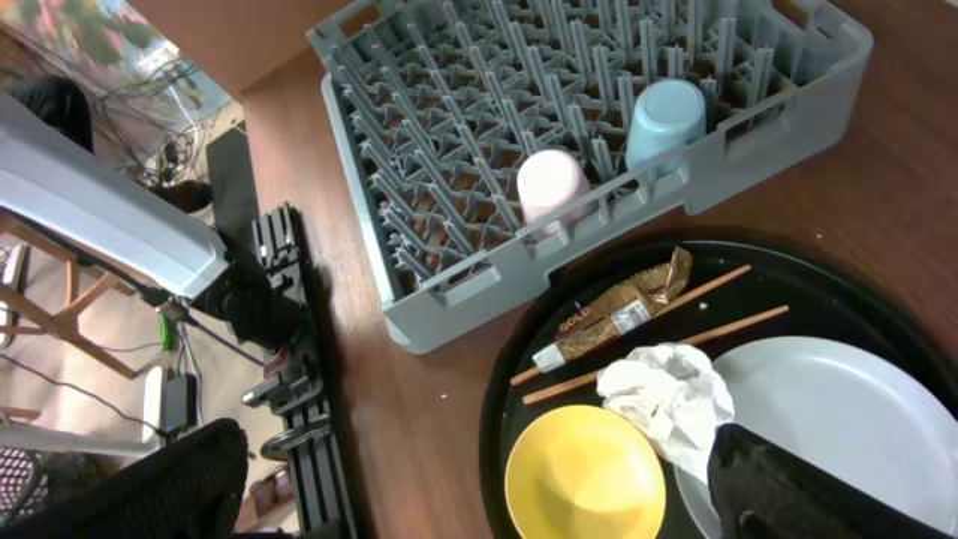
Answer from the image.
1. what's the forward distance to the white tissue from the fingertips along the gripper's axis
Roughly 22.8 cm.
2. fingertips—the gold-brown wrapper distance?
Roughly 38.1 cm.
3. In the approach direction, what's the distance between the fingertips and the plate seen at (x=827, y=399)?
Roughly 22.4 cm.
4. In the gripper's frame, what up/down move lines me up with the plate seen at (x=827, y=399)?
17.3 cm down.
